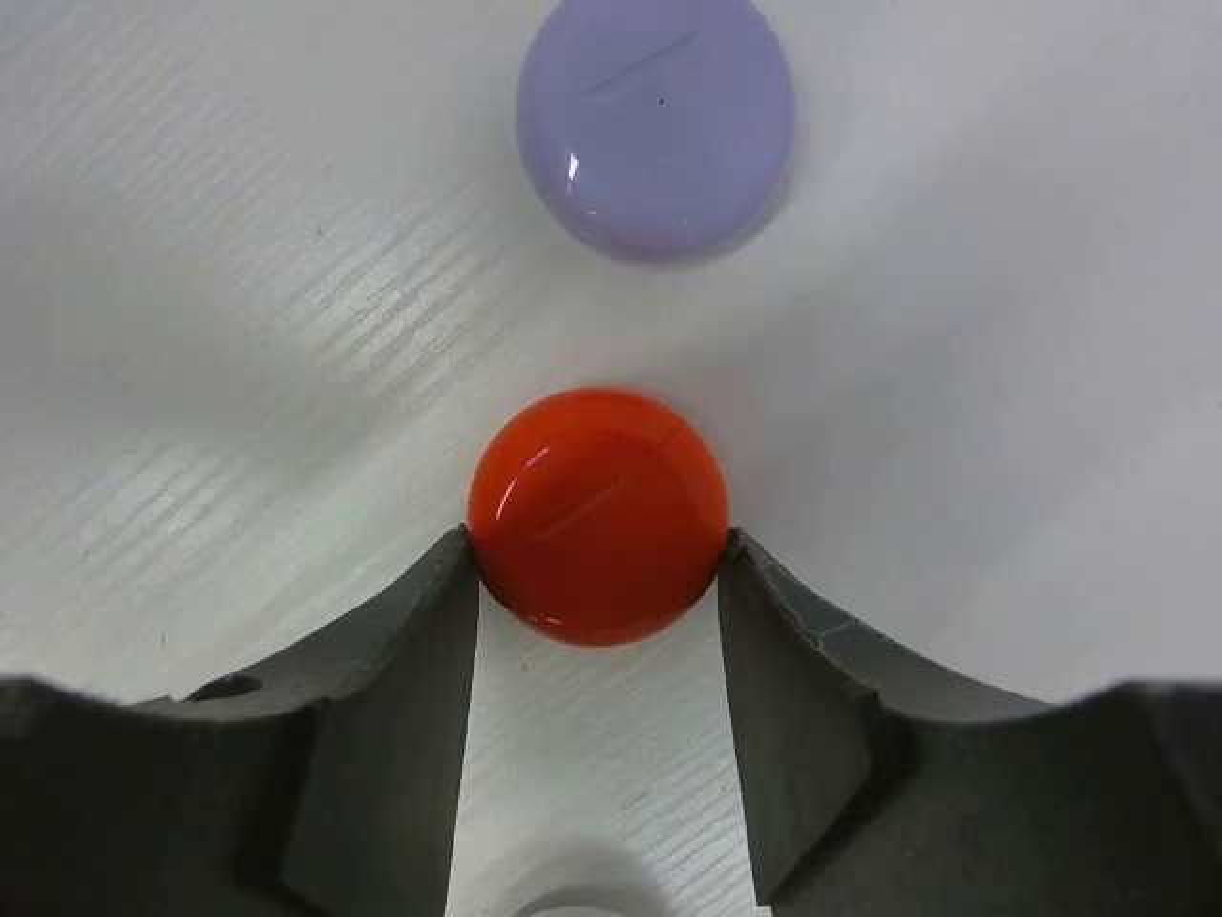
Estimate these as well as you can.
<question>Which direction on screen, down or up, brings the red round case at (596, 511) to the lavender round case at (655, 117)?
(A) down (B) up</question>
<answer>B</answer>
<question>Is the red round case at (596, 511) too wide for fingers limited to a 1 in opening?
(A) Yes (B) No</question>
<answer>A</answer>
